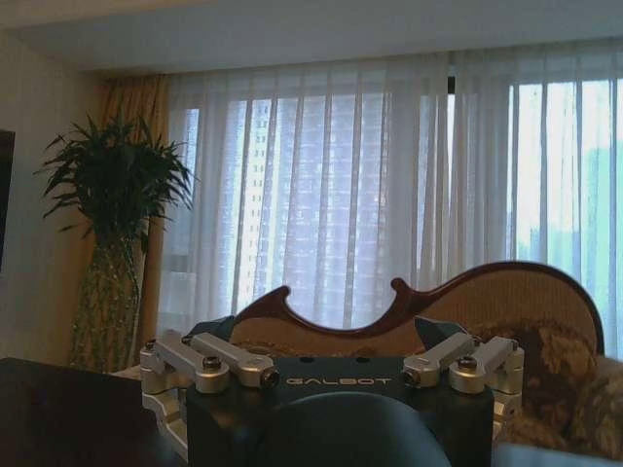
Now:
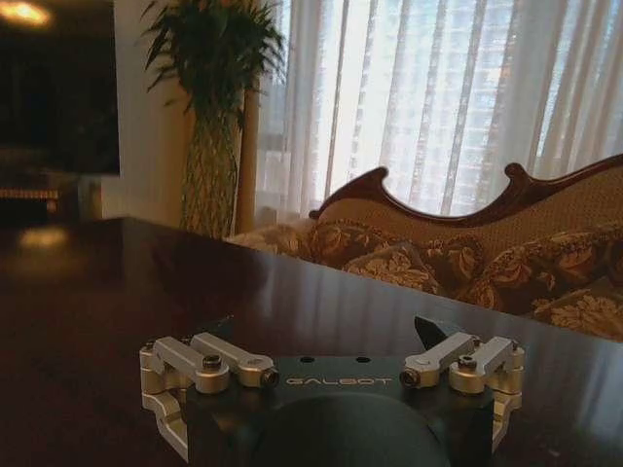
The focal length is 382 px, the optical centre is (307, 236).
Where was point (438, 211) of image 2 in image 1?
[341, 323]
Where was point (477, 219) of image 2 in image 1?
[374, 329]
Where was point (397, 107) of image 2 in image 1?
[296, 230]
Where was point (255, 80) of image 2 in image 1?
[160, 207]
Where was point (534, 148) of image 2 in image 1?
[414, 262]
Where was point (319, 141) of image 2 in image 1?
[225, 262]
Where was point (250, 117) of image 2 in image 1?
[154, 239]
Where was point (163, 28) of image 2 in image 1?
[67, 160]
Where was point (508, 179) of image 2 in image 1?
[395, 292]
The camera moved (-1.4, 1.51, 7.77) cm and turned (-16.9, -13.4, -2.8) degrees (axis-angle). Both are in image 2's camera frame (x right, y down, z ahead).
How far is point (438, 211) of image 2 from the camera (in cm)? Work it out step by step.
Same point in image 1: (341, 323)
Lens distortion: small
With the camera's turn undone = (341, 323) rotated by (16.9, 13.4, 2.8) degrees = (432, 214)
Disparity in x = 432 - 438 = -6 px, too small to triangulate
Depth ≈ 225.0 cm
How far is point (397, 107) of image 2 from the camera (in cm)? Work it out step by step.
Same point in image 1: (296, 230)
Lens distortion: small
With the camera's turn undone = (296, 230) rotated by (16.9, 13.4, 2.8) degrees = (392, 113)
Disparity in y = 113 - 107 = 6 px, too small to triangulate
Depth ≈ 227.3 cm
